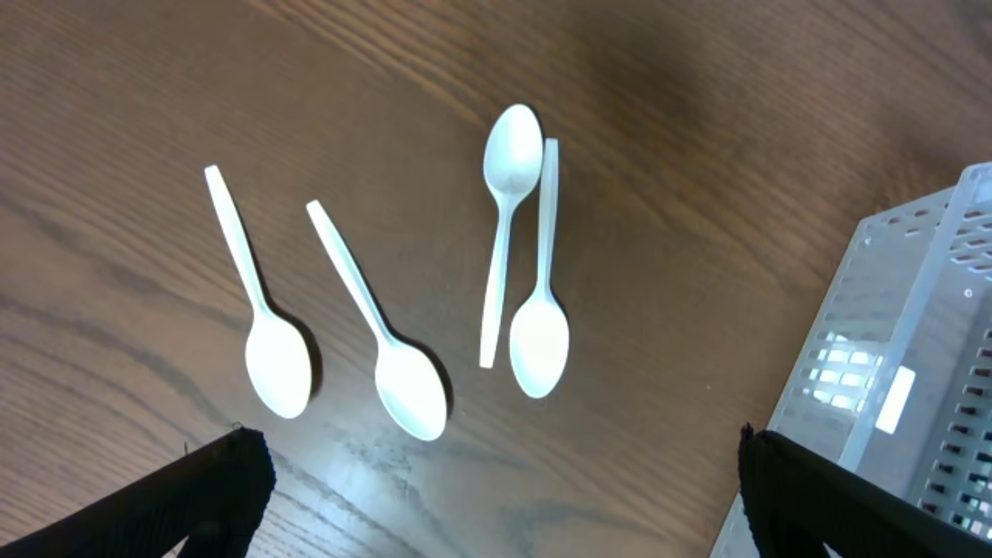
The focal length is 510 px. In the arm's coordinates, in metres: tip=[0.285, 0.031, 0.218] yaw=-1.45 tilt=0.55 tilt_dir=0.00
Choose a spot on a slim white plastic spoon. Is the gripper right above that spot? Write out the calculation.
Slim white plastic spoon: at (538, 327)
Spot straight below the gripper: (470, 365)
Error right in the image ≈ 0.043 m
Error up in the image ≈ 0.024 m
Image right, in the arm's axes = (cos(yaw), sin(yaw)) = (cos(-1.45), sin(-1.45)) = (0.121, -0.993)
Image up, in the arm's axes = (-sin(yaw), cos(yaw)) = (0.993, 0.121)
Move = error right * image right + error up * image up = 0.043 * (0.121, -0.993) + 0.024 * (0.993, 0.121) = (0.029, -0.040) m
Target = tip + move = (0.285, 0.031) + (0.029, -0.040) = (0.314, -0.009) m
Distance to move = sqrt(0.029^2 + (-0.040)^2) = 0.049 m
Lined up (within 0.02 m)? 0.049 >= 0.02, so no
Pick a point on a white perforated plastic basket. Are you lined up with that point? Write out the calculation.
White perforated plastic basket: at (921, 408)
Spot straight below the gripper: (470, 365)
Error right in the image ≈ 0.305 m
Error up in the image ≈ -0.029 m
Image right, in the arm's axes = (cos(yaw), sin(yaw)) = (cos(-1.45), sin(-1.45)) = (0.121, -0.993)
Image up, in the arm's axes = (-sin(yaw), cos(yaw)) = (0.993, 0.121)
Move = error right * image right + error up * image up = 0.305 * (0.121, -0.993) + (-0.029) * (0.993, 0.121) = (0.008, -0.306) m
Target = tip + move = (0.285, 0.031) + (0.008, -0.306) = (0.293, -0.275) m
Distance to move = sqrt(0.008^2 + (-0.306)^2) = 0.306 m
Lined up (within 0.02 m)? 0.306 >= 0.02, so no
